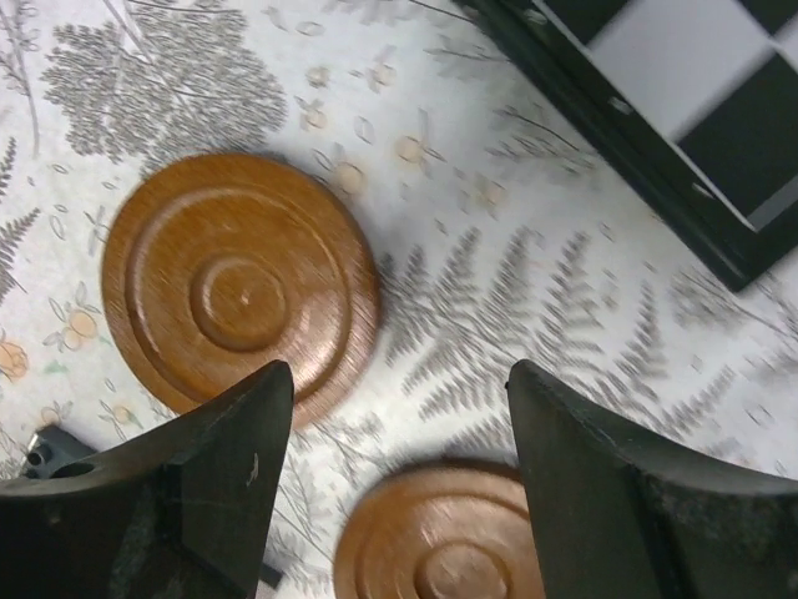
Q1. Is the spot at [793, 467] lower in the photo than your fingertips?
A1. yes

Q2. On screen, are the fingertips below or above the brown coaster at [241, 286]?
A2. below

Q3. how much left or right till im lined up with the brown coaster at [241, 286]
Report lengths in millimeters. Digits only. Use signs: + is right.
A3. -60

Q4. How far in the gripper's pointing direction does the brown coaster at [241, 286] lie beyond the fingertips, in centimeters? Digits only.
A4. 5.4

